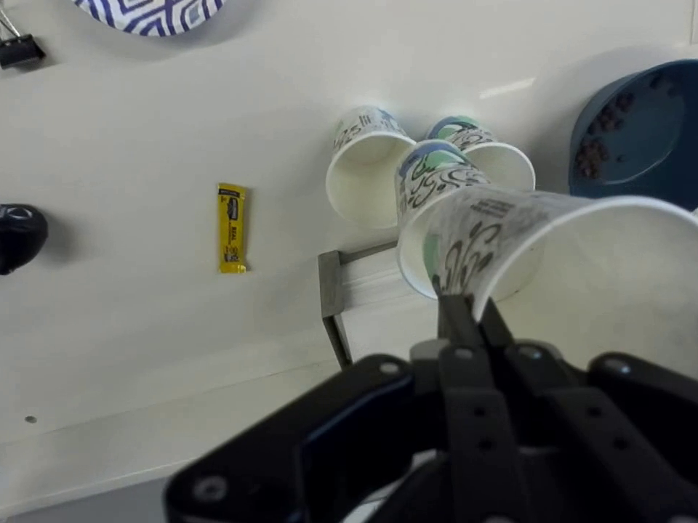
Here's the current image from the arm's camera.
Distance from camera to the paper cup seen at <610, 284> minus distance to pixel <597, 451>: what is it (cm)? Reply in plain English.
12.9 centimeters.
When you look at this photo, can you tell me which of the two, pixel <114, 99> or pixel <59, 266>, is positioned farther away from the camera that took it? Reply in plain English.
Pixel <59, 266> is further away.
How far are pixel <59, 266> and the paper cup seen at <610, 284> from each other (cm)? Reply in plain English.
Looks like 56.4 centimeters.
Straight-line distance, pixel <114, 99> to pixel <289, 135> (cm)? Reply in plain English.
Looks like 15.9 centimeters.
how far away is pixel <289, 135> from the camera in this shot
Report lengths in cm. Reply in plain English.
About 52.8 centimeters from the camera.
